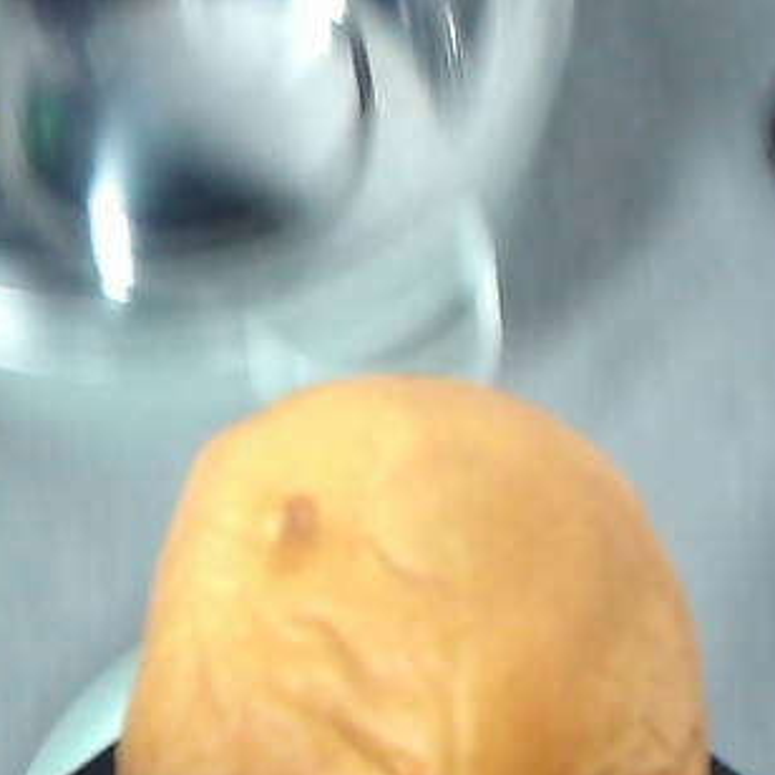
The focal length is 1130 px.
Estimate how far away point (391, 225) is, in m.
0.301
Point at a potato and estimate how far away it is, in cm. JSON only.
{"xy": [411, 758], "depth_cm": 7.8}
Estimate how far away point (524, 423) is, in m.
0.101
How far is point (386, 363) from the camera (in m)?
0.321
